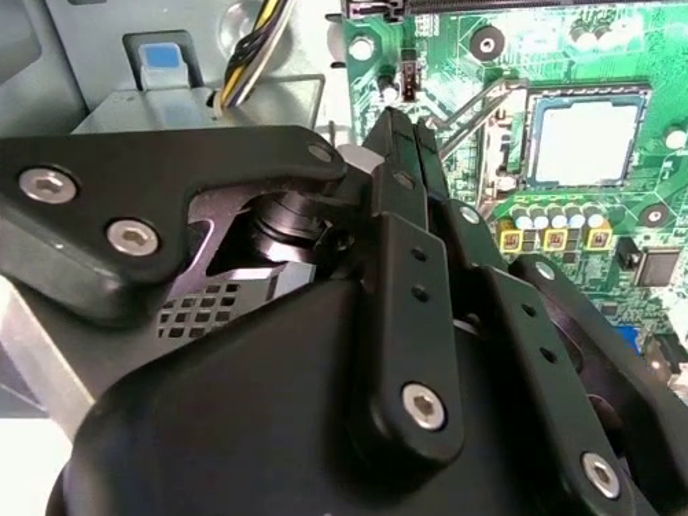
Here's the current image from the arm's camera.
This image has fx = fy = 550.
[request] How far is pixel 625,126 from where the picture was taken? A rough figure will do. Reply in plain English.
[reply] Seen from the camera, pixel 625,126 lies at a depth of 0.20 m.
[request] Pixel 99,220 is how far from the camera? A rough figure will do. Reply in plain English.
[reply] The camera is separated from pixel 99,220 by 0.07 m.
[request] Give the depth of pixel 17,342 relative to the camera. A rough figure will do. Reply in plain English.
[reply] From the viewpoint of this photo, pixel 17,342 is 0.07 m away.
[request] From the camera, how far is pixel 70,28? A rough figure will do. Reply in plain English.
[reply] The distance from the camera to pixel 70,28 is 0.20 m.
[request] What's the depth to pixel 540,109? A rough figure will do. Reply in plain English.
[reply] The distance between the lens and pixel 540,109 is 0.19 m.
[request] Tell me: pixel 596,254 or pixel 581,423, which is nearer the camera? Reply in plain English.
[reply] Of pixel 596,254 and pixel 581,423, the shallower in depth is pixel 581,423.
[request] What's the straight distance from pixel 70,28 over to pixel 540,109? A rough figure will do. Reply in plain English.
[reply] Measured in 3D, the distance from pixel 70,28 to pixel 540,109 is 0.18 m.
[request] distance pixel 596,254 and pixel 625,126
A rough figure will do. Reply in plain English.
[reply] A string stretched from pixel 596,254 to pixel 625,126 would measure 0.07 m.
